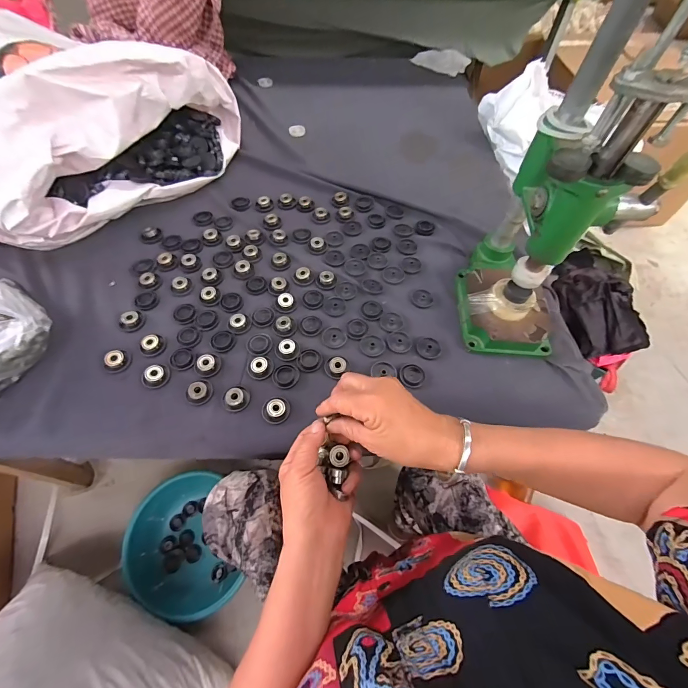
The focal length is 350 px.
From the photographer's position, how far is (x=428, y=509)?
47.5 cm

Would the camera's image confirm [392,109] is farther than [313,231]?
Yes

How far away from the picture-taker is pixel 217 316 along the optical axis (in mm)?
498

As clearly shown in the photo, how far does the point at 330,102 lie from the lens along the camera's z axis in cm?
80.0

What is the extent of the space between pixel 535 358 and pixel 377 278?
252mm

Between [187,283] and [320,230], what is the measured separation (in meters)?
0.23

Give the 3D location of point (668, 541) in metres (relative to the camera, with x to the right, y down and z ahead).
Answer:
(0.226, 0.137, 0.242)

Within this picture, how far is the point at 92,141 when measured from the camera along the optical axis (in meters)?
0.48

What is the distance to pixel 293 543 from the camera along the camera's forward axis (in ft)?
0.99

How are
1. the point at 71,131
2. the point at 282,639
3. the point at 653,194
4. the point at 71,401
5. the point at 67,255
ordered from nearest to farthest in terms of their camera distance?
the point at 282,639, the point at 653,194, the point at 71,401, the point at 71,131, the point at 67,255

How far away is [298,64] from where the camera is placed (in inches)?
35.15

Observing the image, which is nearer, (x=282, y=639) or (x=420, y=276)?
(x=282, y=639)

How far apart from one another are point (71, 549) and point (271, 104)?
1078mm

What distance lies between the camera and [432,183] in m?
0.67

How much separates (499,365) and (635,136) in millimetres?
274

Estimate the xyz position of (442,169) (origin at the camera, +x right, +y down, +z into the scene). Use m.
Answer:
(0.192, -0.340, 0.678)

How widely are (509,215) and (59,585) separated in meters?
0.94

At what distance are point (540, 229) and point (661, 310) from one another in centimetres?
112.9

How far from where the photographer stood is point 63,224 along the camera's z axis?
0.50m

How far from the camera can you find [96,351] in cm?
46.3

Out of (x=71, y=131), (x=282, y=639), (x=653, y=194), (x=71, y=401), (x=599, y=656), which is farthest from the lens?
(x=71, y=131)

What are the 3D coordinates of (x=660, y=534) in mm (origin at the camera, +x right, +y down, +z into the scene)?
(230, 139, 253)

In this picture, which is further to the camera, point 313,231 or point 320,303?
point 313,231
